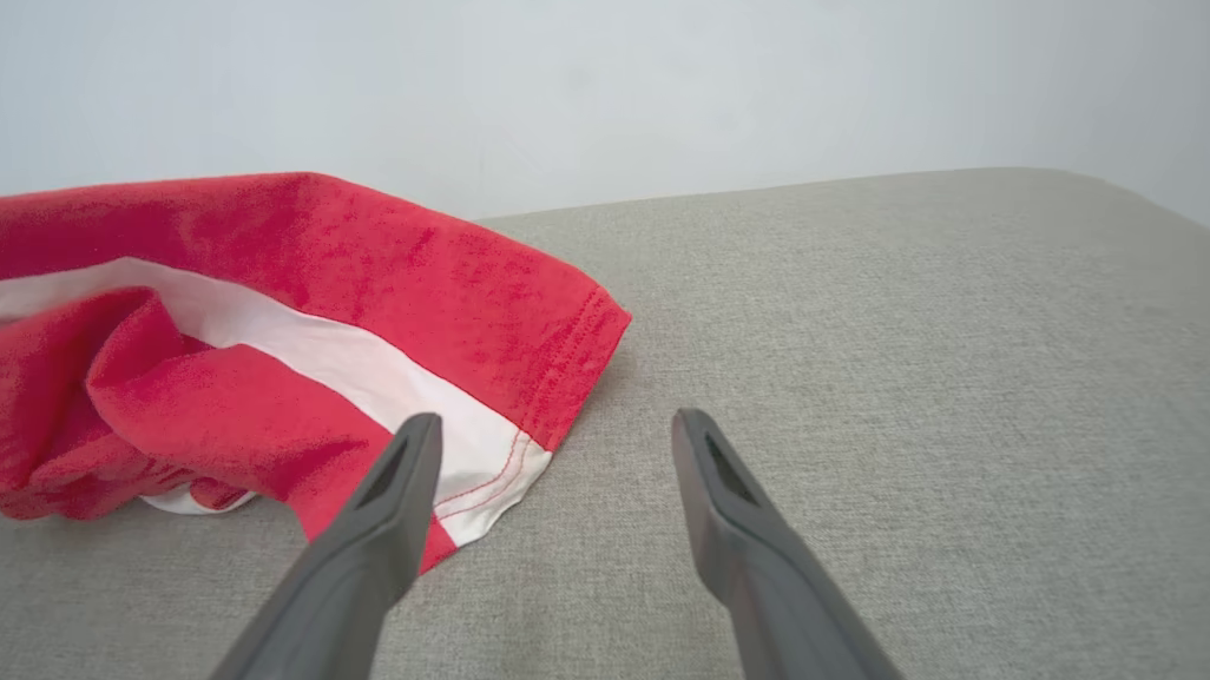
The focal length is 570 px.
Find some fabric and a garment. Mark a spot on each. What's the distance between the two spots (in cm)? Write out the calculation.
Fabric: pixel (1004, 370), depth ≈ 21.8 cm
Garment: pixel (176, 341), depth ≈ 20.8 cm
Offset in the image plane ≈ 31.4 cm
Depth offset = 21.8 − 20.8 = 1.0 cm
Straight-line distance = √(offset in the image plane² + depth offset²) = √(31.4² + 1.0²) = 31.4 cm
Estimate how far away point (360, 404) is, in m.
0.200
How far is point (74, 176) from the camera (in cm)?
62.5
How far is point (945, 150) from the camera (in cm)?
56.3
